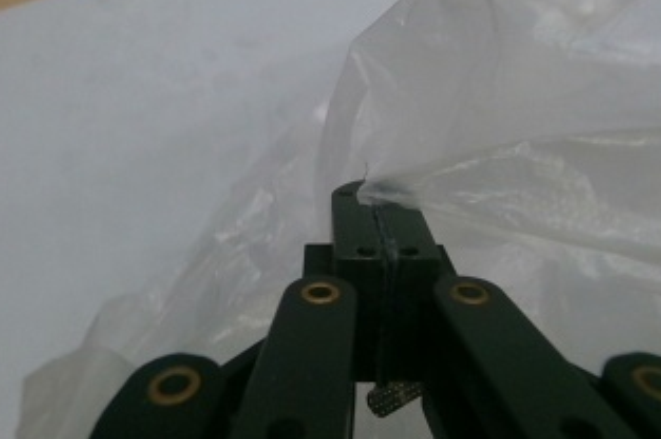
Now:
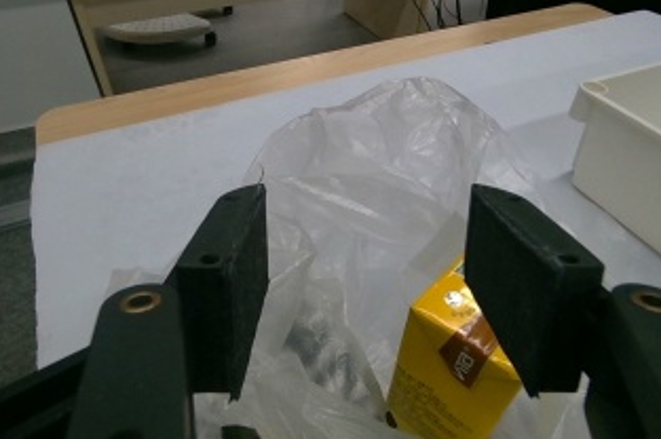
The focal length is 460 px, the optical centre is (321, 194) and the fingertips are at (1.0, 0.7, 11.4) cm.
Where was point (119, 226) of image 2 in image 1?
[92, 166]
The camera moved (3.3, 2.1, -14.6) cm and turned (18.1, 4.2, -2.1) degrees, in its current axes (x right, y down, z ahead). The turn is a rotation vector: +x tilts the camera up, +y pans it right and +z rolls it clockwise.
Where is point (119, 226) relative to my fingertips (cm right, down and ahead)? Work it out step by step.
Same point in image 1: (92, 166)
Lens distortion: small
Without the rotation = (92, 166) rotated by (-18.1, -4.2, 2.1) degrees = (39, 306)
Disparity in x = 39 − 119 = -80 px
Pixels from centre = 39 − 321 = -282 px
Depth = (focal length × move right − pixels from centre × move ahead) / disparity = (460 × 3.3 − (-282) × (-14.6)) / (-80) = (1518 − 4117.2) / (-80) = -2599.2 / (-80) = 32.5 cm
Right of the camera = (x − centre x) × depth / focal length = (119 − 321) × 32.5 / 460 = -14.3 cm
Down from the camera = (y − centre y) × depth / focal length = (226 − 194) × 32.5 / 460 = 2.3 cm
From the fingertips = (right, down, depth) − fingertips = (-14.3, 2.3, 32.5) − (1.0, 0.7, 11.4) = (-15.3, 1.6, 21.1) cm
Between the fingers? no
